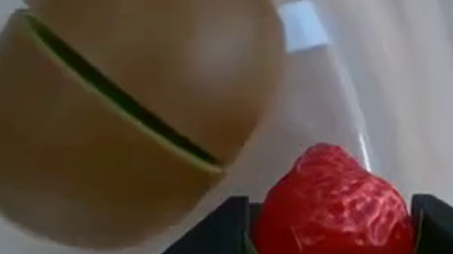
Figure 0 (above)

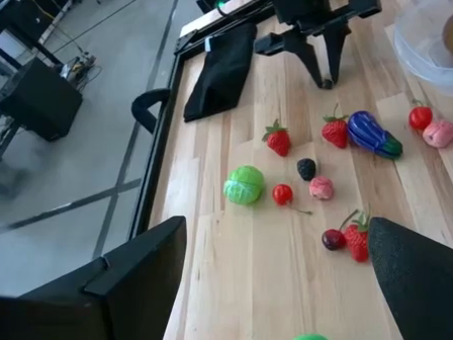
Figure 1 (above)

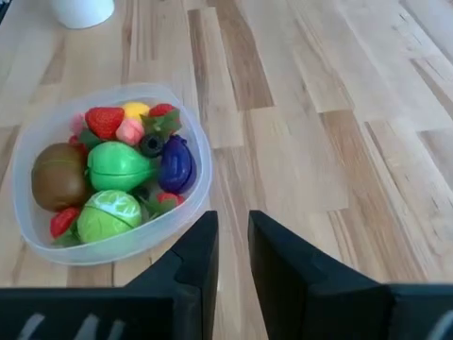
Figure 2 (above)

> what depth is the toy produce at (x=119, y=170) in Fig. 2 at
27 cm.
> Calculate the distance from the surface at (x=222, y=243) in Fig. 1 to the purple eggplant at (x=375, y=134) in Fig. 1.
22 cm.
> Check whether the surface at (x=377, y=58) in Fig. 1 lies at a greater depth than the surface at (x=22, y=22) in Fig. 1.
No.
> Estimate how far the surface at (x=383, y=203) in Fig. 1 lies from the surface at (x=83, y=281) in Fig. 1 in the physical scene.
33 cm.
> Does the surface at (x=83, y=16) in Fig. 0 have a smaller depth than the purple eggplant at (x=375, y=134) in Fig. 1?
Yes.
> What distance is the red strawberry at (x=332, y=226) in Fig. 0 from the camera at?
9 cm.
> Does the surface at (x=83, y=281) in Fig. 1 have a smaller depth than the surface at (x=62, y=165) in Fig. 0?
Yes.
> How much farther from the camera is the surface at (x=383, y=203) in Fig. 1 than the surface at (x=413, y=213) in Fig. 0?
23 cm.
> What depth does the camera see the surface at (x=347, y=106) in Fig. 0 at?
14 cm.
